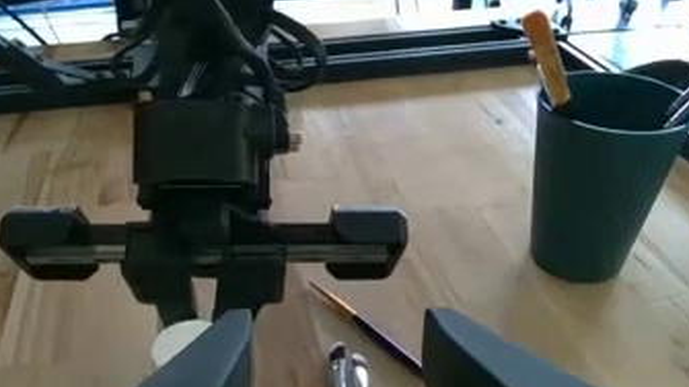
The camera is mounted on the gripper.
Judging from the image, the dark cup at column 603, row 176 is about 12.0 centimetres long.
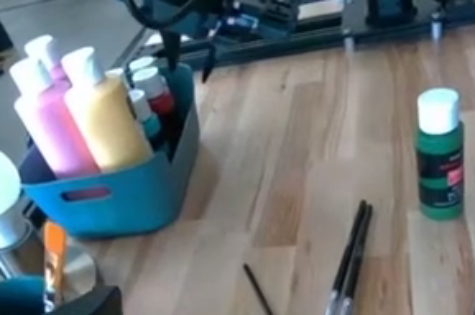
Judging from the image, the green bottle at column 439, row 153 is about 10.1 centimetres long.
